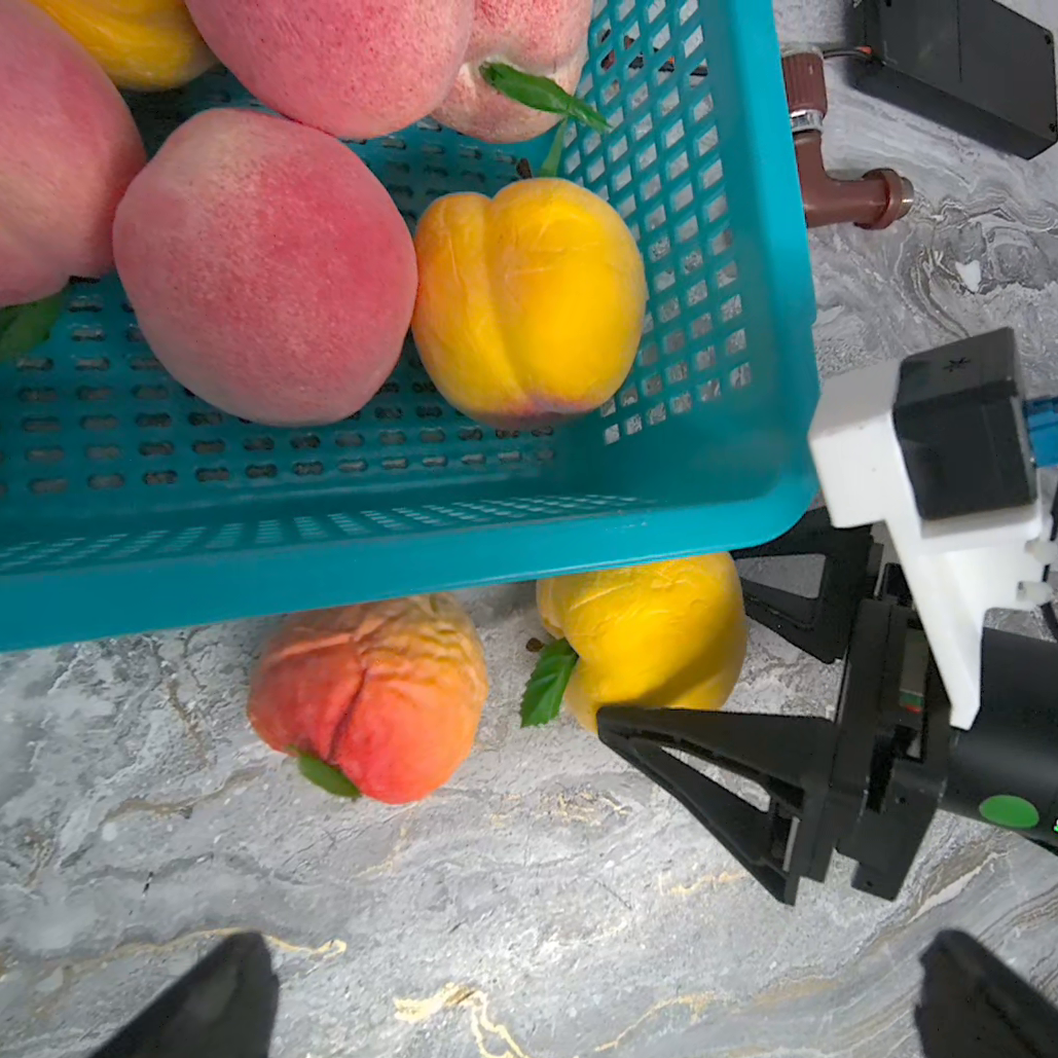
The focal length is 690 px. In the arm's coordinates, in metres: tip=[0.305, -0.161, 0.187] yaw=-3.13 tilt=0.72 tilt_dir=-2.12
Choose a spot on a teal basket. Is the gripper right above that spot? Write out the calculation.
Teal basket: at (108, 507)
Spot straight below the gripper: (427, 810)
Error right in the picture ≈ -0.095 m
Error up in the picture ≈ 0.089 m
Picture right, in the arm's axes = (cos(yaw), sin(yaw)) = (cos(-3.13), sin(-3.13)) = (-1.000, -0.012)
Picture up, in the arm's axes = (-sin(yaw), cos(yaw)) = (0.012, -1.000)
Move = error right · picture right + error up · picture up = -0.095 · (-1.000, -0.012) + 0.089 · (0.012, -1.000) = (0.096, -0.088) m
New position = tip + move = (0.305, -0.161) + (0.096, -0.088) = (0.401, -0.249) m
Length of the move = √(0.096² + (-0.088)²) = 0.130 m
Lined up (within 0.02 m)? 0.130 ≥ 0.02, so no
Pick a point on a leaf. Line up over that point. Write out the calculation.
Leaf: at (519, 87)
Spot straight below the gripper: (427, 810)
Error right in the picture ≈ 0.024 m
Error up in the picture ≈ 0.227 m
Picture right, in the arm's axes = (cos(yaw), sin(yaw)) = (cos(-3.13), sin(-3.13)) = (-1.000, -0.012)
Picture up, in the arm's axes = (-sin(yaw), cos(yaw)) = (0.012, -1.000)
Move = error right · picture right + error up · picture up = 0.024 · (-1.000, -0.012) + 0.227 · (0.012, -1.000) = (-0.021, -0.227) m
New position = tip + move = (0.305, -0.161) + (-0.021, -0.227) = (0.284, -0.388) m
Length of the move = √((-0.021)² + (-0.227)²) = 0.228 m
Lined up to begin with (within 0.02 m)? 0.228 ≥ 0.02, so no
